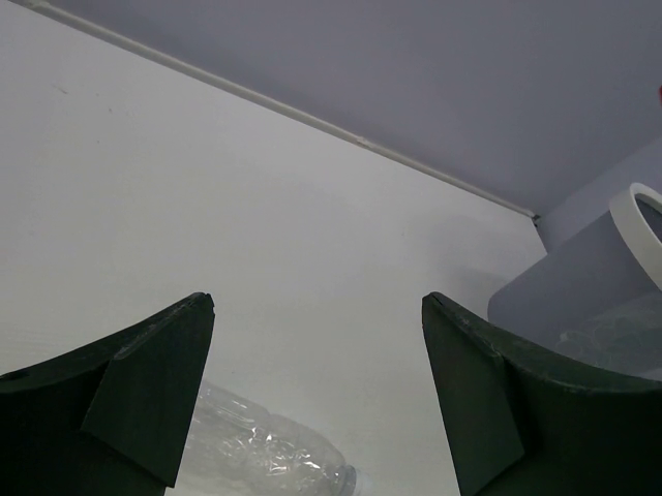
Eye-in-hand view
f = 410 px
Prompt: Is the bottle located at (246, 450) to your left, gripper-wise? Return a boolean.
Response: True

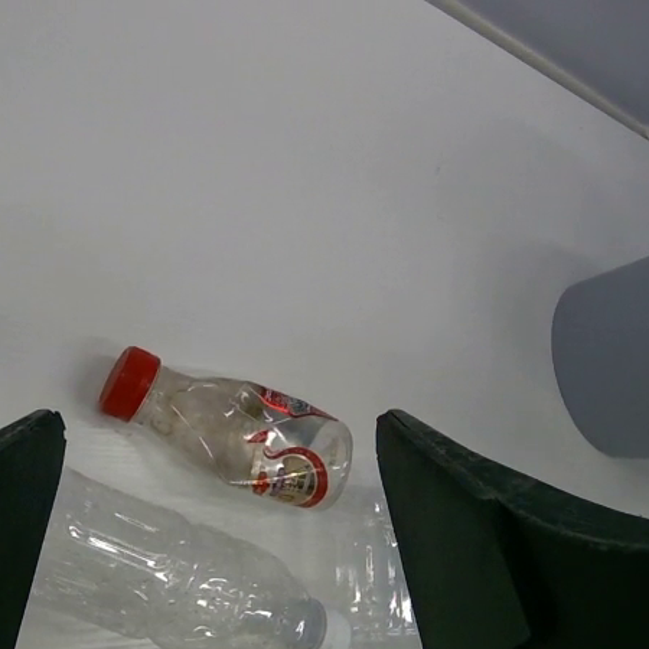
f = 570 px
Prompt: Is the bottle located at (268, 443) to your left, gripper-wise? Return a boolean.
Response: False

